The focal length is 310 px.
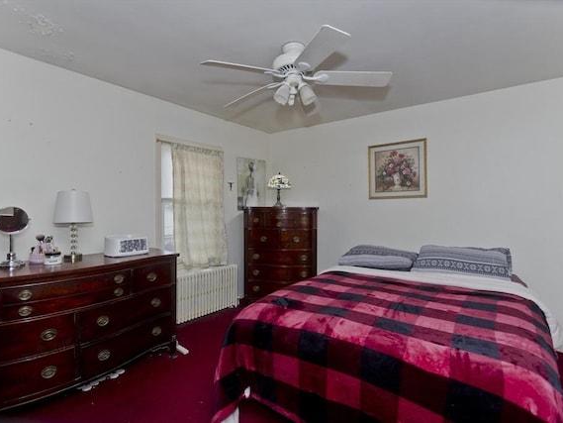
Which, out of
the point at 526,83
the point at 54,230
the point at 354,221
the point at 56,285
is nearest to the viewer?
the point at 56,285

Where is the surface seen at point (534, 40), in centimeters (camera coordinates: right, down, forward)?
(173, -117, 217)

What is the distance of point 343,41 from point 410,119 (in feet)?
7.39

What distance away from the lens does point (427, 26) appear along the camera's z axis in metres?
1.97

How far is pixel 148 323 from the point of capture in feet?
8.17

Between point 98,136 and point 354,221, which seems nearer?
point 98,136

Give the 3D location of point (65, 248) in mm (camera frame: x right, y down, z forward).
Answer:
(-1797, 305, 2527)

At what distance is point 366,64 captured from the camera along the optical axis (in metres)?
2.47

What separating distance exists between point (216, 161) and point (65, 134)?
1617 mm

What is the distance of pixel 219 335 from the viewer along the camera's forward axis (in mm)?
3105

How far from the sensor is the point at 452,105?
3.30 metres

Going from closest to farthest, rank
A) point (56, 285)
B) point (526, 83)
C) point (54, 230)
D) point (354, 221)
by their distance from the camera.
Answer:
point (56, 285), point (54, 230), point (526, 83), point (354, 221)

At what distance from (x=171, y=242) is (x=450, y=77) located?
317cm

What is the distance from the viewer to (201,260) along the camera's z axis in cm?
361

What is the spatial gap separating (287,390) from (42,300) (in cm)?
159

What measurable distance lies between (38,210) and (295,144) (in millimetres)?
3076

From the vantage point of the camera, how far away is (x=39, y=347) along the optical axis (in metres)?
1.88

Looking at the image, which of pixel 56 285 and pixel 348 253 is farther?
pixel 348 253

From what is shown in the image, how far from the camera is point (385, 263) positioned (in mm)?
3127

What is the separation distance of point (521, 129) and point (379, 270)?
6.20 ft

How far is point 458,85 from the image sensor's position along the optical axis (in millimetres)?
2943

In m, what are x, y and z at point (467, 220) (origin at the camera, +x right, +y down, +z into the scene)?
(1.90, 0.09, 3.24)

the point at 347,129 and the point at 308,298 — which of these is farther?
the point at 347,129
